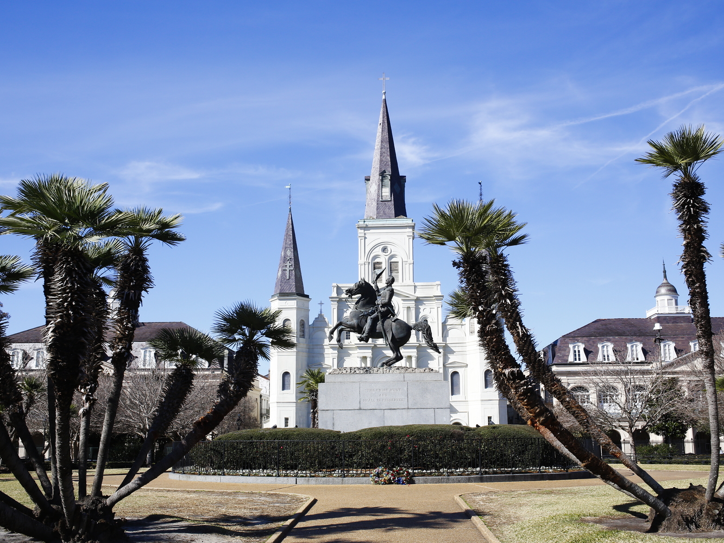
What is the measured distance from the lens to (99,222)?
9776mm

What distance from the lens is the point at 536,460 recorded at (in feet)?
72.8

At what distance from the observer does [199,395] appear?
5493cm

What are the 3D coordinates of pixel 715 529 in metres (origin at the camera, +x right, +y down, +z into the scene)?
(5.43, 3.95, 10.54)

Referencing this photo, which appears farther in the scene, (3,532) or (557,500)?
(557,500)

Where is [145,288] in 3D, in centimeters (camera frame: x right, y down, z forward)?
(-360, 28, 1155)

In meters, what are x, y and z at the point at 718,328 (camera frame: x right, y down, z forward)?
(32.34, 5.19, 62.27)

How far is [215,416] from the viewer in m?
11.2

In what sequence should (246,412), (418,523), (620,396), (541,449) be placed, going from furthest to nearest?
(246,412), (620,396), (541,449), (418,523)

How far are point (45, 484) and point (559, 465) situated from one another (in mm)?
17153

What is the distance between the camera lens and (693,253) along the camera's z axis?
11.2 metres

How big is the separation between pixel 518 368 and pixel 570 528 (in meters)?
3.09

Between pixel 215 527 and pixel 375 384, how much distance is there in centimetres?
1312

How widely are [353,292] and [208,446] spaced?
721 centimetres

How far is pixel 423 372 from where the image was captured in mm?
24778

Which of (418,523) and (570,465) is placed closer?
(418,523)

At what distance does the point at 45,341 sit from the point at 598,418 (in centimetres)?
4326

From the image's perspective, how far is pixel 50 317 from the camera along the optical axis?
30.0 feet

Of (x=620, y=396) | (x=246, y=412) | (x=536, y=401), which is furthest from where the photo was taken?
(x=246, y=412)

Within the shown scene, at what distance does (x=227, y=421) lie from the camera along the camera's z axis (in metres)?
59.9

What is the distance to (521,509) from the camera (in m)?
13.9

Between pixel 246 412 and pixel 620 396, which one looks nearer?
pixel 620 396

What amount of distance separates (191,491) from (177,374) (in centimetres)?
751
